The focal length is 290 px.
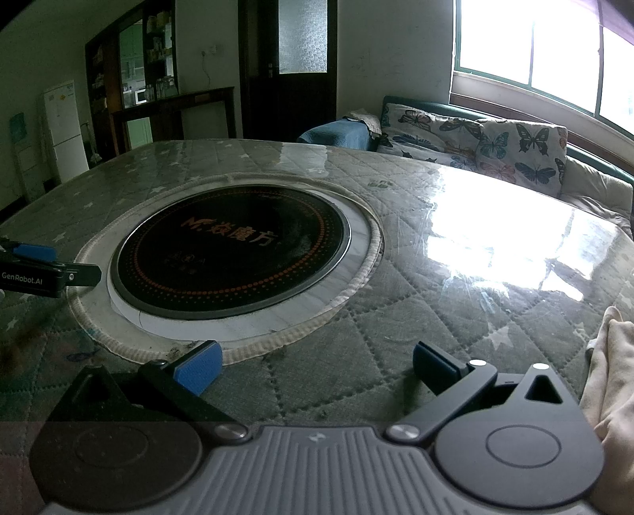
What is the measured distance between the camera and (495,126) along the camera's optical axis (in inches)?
50.74

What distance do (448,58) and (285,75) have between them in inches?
54.21

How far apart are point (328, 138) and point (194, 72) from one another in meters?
2.034

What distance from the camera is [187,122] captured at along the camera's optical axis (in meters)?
2.445

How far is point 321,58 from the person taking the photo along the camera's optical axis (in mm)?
1978

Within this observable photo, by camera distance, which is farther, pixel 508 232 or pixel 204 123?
pixel 204 123

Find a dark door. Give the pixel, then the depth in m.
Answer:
(289, 71), 2.190 m

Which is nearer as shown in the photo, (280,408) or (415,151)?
(280,408)

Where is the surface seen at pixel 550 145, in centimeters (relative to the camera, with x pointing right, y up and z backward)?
(133.3, 74.2, -117.0)

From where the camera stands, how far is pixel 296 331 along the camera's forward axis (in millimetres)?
171

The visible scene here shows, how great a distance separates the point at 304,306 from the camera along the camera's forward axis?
19.3 centimetres

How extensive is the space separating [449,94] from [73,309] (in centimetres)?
212.9

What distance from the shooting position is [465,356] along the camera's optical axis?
0.506 ft

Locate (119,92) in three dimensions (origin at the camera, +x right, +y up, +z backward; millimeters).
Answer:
(-3032, 2815, -3117)

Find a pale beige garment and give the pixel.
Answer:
(606,357)

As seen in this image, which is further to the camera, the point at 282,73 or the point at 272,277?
the point at 282,73

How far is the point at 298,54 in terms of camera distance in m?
2.052

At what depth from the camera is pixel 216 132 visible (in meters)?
2.413

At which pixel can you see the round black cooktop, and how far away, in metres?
(234, 254), 0.245 metres

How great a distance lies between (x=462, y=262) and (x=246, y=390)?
196 mm
